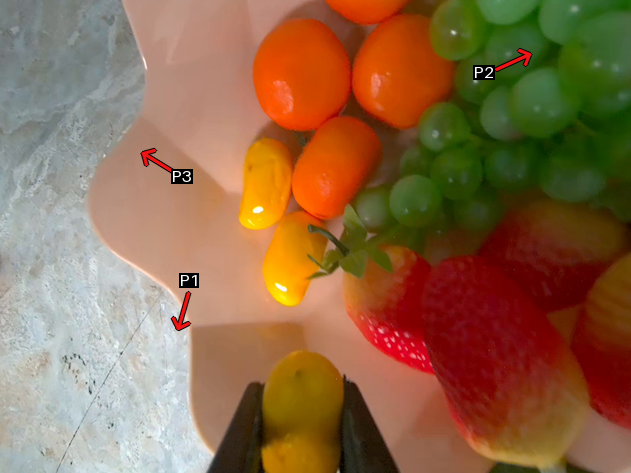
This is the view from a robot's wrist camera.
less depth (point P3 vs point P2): point P2
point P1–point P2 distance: 211 millimeters
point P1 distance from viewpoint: 210 millimeters
